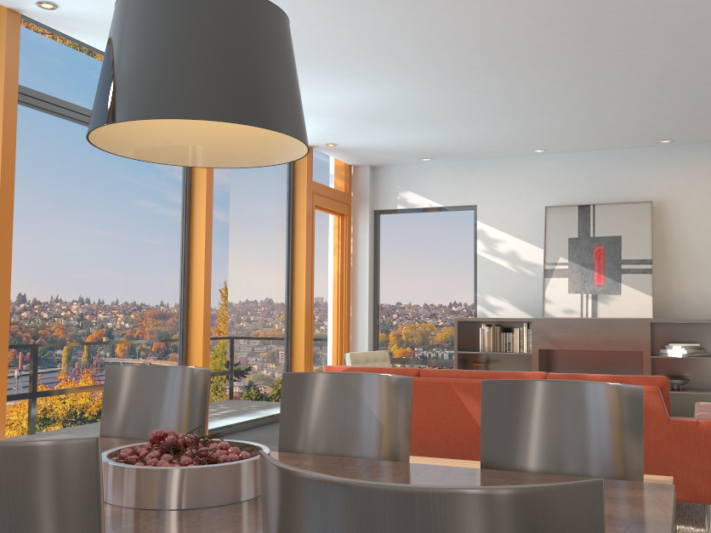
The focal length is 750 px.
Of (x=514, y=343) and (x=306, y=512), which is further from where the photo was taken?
(x=514, y=343)

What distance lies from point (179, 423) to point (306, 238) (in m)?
5.94

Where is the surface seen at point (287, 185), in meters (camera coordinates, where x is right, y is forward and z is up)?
(-0.79, 8.73, 0.93)

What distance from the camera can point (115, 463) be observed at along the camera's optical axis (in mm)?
1806

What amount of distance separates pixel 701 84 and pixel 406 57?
102 inches

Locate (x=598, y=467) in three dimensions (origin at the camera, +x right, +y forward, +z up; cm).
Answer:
(72, 221, -60)

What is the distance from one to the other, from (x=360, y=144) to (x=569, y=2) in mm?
4207

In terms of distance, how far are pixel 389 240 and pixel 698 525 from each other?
247 inches

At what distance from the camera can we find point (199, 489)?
5.78ft

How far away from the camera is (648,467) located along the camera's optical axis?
13.1 feet

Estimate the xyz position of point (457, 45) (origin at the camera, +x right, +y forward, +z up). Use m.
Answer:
(0.75, 5.50, 1.61)

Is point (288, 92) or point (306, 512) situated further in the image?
point (288, 92)

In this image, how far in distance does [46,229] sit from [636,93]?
16.4 ft

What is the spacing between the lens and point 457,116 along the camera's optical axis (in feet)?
24.4

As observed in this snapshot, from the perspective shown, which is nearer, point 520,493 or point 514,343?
point 520,493

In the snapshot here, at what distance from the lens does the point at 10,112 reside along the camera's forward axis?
16.4ft

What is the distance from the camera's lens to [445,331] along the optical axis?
953cm

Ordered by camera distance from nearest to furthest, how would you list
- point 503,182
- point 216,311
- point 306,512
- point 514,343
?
point 306,512 < point 216,311 < point 514,343 < point 503,182

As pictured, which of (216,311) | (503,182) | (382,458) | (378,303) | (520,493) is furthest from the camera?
(378,303)

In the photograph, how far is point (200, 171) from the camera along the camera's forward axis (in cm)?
698

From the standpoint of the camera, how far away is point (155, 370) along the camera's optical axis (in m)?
2.94

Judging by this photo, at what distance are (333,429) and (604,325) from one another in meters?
6.09

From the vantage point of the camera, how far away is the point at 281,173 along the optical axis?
8.61 m
